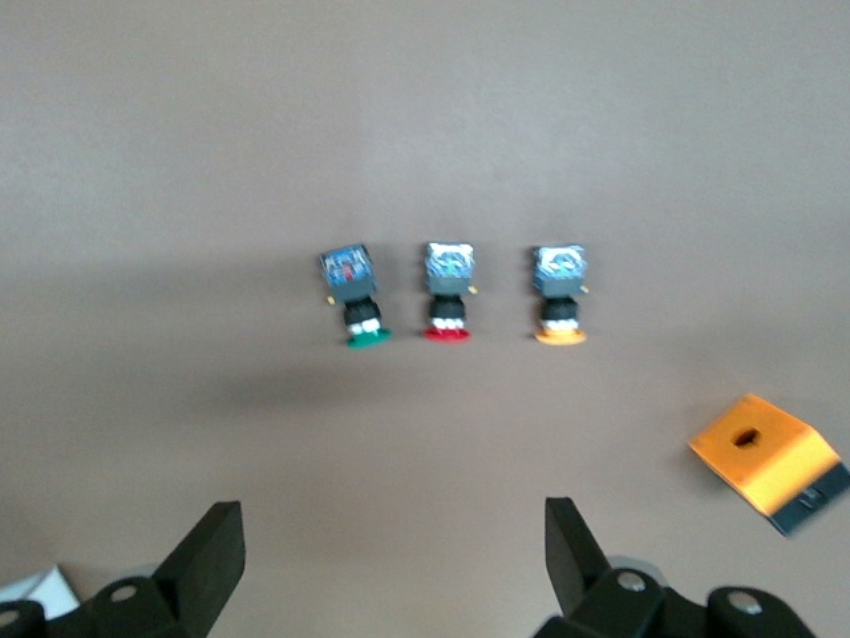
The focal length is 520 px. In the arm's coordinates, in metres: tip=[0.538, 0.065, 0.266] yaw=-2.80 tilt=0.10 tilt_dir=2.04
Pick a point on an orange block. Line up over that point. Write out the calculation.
Orange block: at (768, 463)
Going straight down, the gripper lands at: (407, 324)
Gap right in the picture ≈ 0.274 m
Gap up in the picture ≈ -0.097 m
Picture right, in the arm's axes = (cos(yaw), sin(yaw)) = (cos(-2.80), sin(-2.80)) = (-0.942, -0.335)
Picture up, in the arm's axes = (-sin(yaw), cos(yaw)) = (0.335, -0.942)
Move = gap right * picture right + gap up * picture up = 0.274 * (-0.942, -0.335) + (-0.097) * (0.335, -0.942) = (-0.291, 0.000) m
Goal = tip + move = (0.538, 0.065) + (-0.291, 0.000) = (0.247, 0.065) m
Length of the move = sqrt((-0.291)^2 + 0.000^2) = 0.291 m
Lined up already (within 0.02 m)? 0.291 >= 0.02, so no
